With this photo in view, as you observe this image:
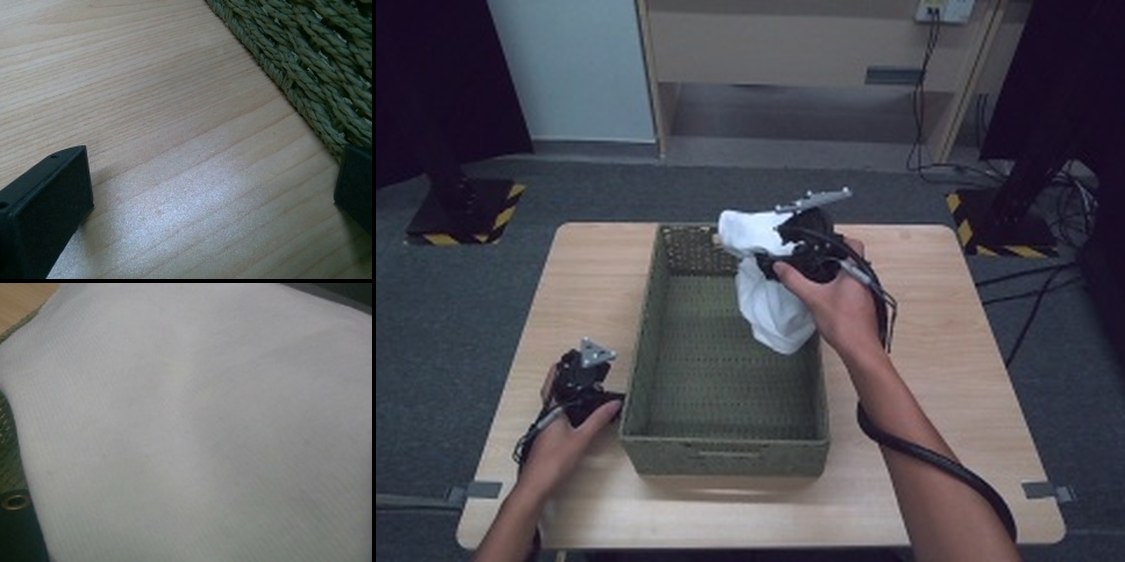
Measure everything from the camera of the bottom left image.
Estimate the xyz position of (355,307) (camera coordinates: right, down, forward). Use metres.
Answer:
(0.693, -0.479, 1.490)

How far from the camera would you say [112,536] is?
5.9 cm

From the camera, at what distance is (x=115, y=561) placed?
5.9 cm

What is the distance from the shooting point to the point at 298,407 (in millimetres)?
65

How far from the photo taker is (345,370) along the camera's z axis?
6.9 cm

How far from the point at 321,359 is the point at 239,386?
0.02 metres

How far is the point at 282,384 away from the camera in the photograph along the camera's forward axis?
0.07m

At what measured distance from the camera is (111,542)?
0.06 metres

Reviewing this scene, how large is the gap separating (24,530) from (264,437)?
0.05 meters

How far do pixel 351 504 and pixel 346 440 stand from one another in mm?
11

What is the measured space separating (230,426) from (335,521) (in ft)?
0.08

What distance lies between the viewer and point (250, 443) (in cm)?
6.3

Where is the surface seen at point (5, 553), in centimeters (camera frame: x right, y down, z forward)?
(-3.5, 2.6, 6.1)

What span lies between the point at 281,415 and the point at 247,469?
12 mm

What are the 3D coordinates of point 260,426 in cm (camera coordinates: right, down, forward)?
(1.3, 0.1, 6.4)

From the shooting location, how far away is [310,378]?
0.07 m

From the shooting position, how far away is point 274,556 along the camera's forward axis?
5.8 centimetres
